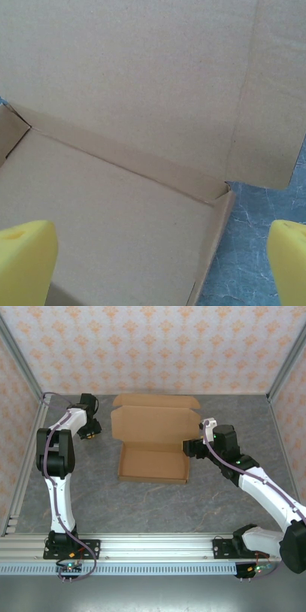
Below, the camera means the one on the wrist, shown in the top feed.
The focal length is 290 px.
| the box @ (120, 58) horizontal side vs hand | left |
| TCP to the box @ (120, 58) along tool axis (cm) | 16 |
